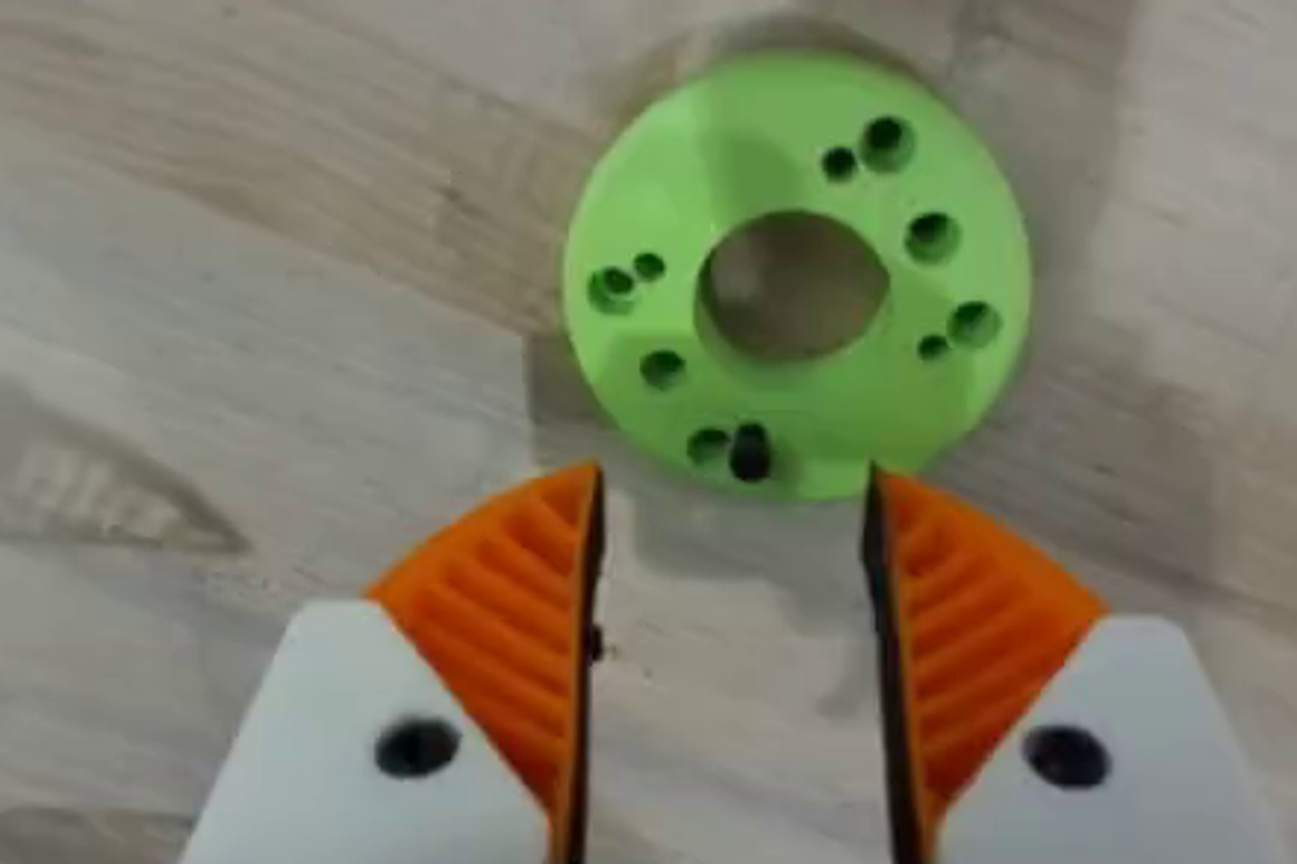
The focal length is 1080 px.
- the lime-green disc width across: 8.8 centimetres
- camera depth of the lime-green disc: 19.1 centimetres
